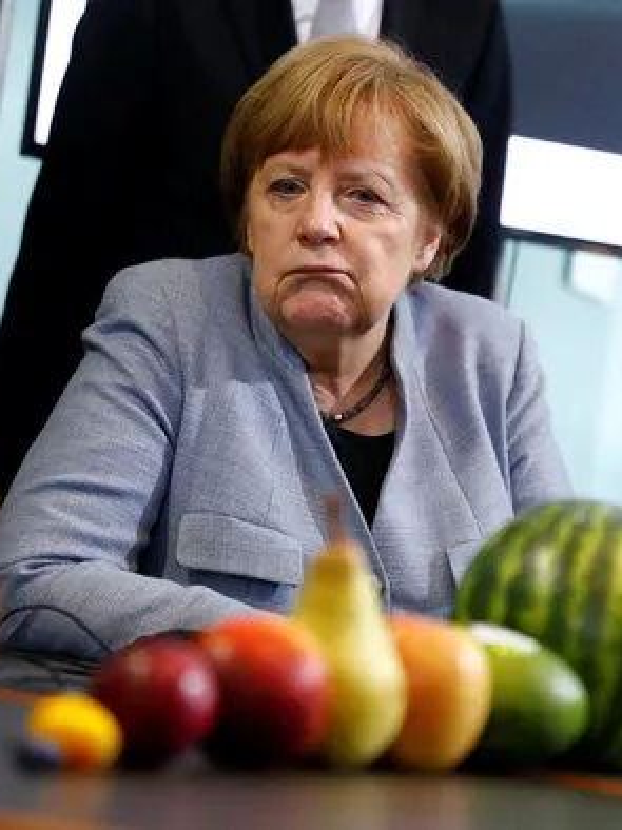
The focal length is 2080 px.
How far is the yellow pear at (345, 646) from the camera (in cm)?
119.3
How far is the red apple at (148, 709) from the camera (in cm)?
111.1
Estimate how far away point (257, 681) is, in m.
1.15
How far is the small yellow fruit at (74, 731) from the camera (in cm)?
106.2
